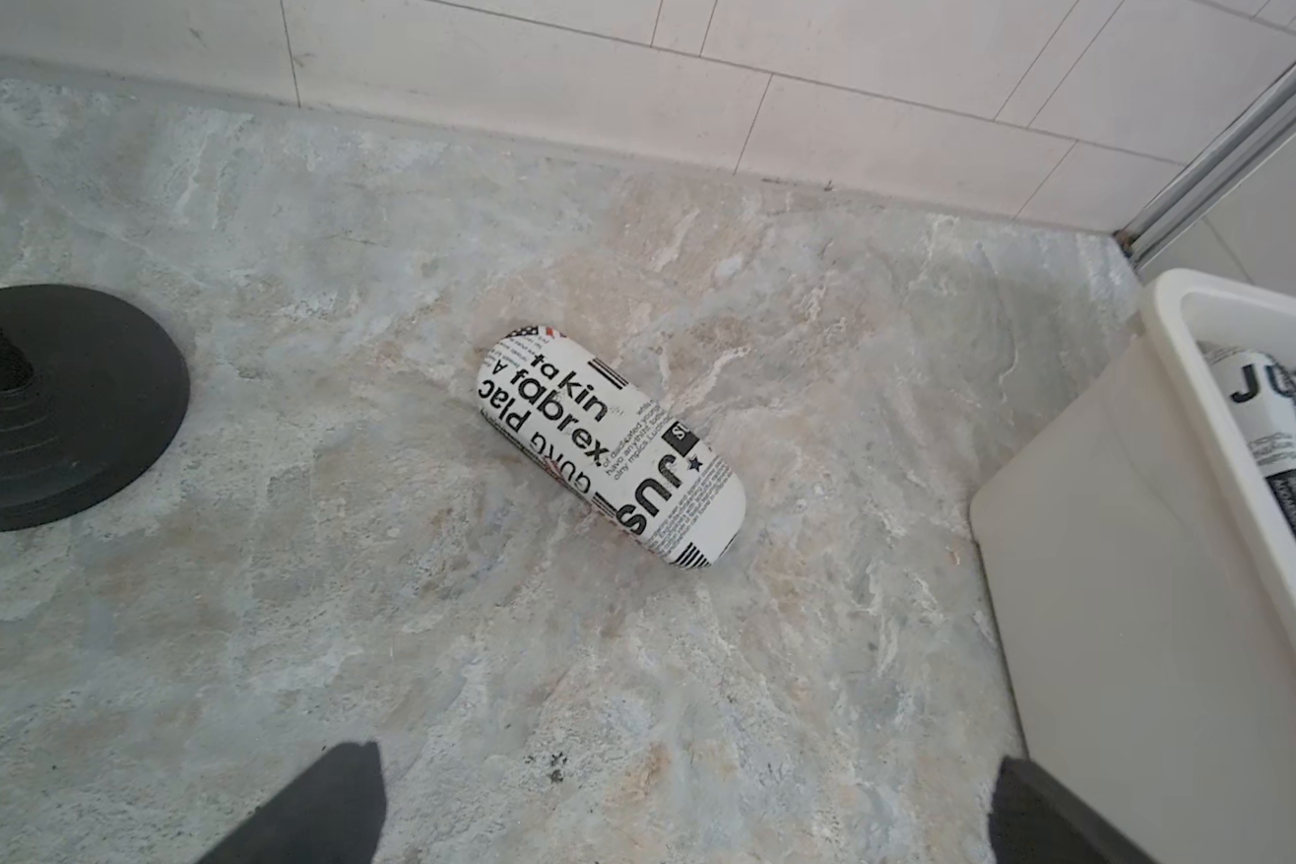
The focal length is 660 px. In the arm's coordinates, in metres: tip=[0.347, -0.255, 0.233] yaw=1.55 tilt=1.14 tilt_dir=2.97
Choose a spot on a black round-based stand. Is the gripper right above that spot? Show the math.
Black round-based stand: at (11, 406)
Where the gripper would land: (521, 862)
Gap right in the picture ~ -0.236 m
Gap up in the picture ~ 0.145 m
Picture right, in the arm's axes = (cos(yaw), sin(yaw)) = (cos(1.55), sin(1.55)) = (0.021, 1.000)
Picture up, in the arm's axes = (-sin(yaw), cos(yaw)) = (-1.000, 0.021)
Move = gap right * picture right + gap up * picture up = -0.236 * (0.021, 1.000) + 0.145 * (-1.000, 0.021) = (-0.150, -0.233) m
Target = tip + move = (0.347, -0.255) + (-0.150, -0.233) = (0.197, -0.488) m
Length of the move = sqrt((-0.150)**2 + (-0.233)**2) = 0.277 m
Lined up (within 0.02 m)? 0.277 >= 0.02, so no
